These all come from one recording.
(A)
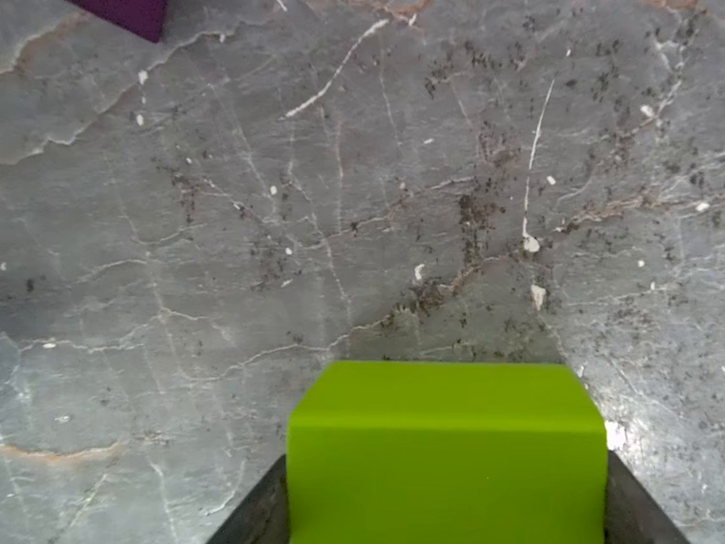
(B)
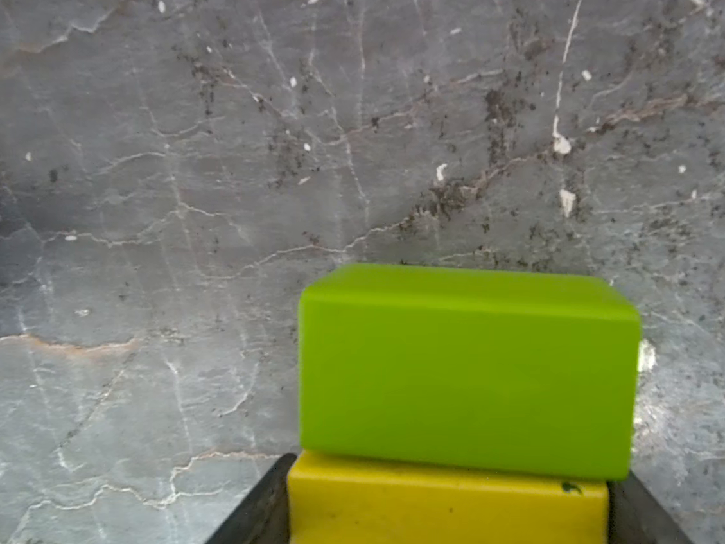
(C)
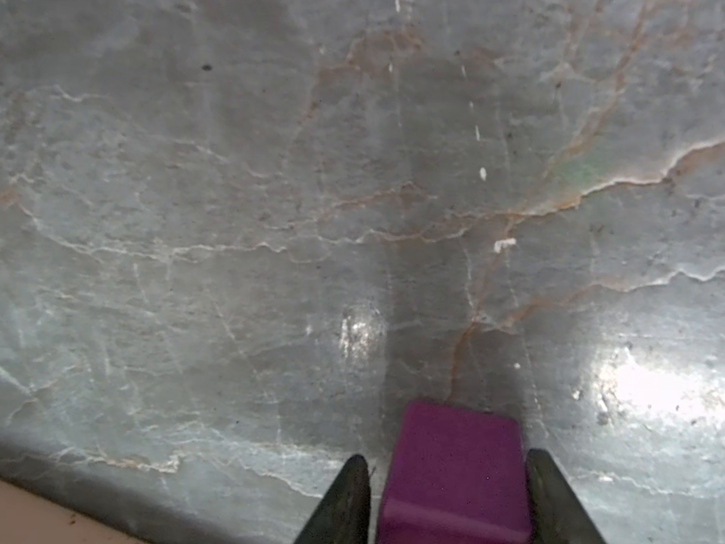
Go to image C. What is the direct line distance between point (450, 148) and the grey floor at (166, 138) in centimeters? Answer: Best guess: 6.0 cm.
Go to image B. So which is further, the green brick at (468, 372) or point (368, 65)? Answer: That's point (368, 65).
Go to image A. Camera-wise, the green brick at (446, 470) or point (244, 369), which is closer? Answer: Should be the green brick at (446, 470).
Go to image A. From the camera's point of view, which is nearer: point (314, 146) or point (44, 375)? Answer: That would be point (314, 146).
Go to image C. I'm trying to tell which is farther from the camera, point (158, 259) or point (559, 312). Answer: Probably point (158, 259).
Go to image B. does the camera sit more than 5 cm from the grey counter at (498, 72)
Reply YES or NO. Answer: YES
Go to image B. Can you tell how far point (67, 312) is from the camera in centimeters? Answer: 13.3 cm.
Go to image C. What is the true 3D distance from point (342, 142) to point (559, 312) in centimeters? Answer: It comes to 5.6 cm.
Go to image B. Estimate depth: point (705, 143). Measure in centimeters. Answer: 8.1 cm from the camera.
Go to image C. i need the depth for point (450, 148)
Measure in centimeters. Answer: Approximately 8.2 cm.
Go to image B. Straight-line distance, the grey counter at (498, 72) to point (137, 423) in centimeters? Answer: Roughly 12.6 cm.
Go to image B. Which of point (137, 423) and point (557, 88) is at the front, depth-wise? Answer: That's point (557, 88).
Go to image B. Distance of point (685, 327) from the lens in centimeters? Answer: Looks like 8.8 cm.
